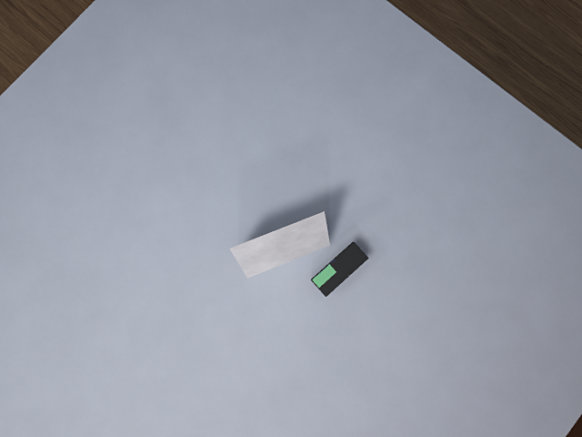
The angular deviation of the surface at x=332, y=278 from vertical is 90°.
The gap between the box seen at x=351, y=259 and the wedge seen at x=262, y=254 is 15 millimetres.
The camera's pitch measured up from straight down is 8°.
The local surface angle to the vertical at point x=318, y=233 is 25°.
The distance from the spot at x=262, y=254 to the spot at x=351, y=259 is 106 millimetres.
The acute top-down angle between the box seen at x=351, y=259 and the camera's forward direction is 48°.
